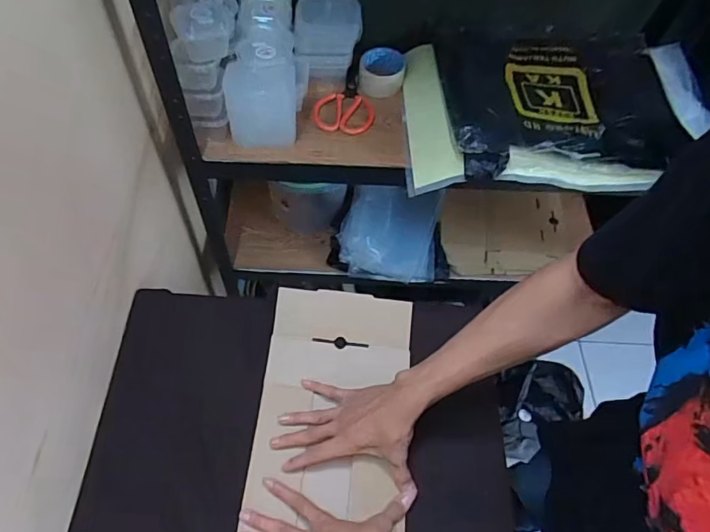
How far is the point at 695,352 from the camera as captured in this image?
38.2cm

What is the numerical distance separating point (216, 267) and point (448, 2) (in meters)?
0.714

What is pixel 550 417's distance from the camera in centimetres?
120.3

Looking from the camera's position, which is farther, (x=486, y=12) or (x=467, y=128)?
(x=486, y=12)

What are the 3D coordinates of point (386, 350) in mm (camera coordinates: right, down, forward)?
(45, 125, 723)

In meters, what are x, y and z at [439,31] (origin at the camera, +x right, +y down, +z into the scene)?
(0.157, -0.440, 0.922)

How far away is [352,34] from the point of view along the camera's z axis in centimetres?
82.0

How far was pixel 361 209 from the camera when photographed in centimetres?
111.9

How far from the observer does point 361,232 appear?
1.090m

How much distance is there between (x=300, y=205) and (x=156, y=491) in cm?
64.5

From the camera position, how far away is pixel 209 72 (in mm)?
722

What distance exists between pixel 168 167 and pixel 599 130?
2.466 feet

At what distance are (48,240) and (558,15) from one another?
91.0cm

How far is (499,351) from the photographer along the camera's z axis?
20.67 inches

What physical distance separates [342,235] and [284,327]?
0.404 m

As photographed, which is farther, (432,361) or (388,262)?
(388,262)

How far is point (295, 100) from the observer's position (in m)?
0.815

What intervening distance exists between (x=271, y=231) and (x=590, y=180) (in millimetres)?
688

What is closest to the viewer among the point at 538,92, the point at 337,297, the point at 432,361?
the point at 432,361

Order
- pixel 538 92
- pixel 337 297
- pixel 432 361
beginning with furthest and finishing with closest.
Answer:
pixel 538 92 → pixel 337 297 → pixel 432 361

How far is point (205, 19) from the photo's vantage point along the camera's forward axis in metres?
0.655

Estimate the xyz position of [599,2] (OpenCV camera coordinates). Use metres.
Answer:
(0.421, -0.458, 0.879)
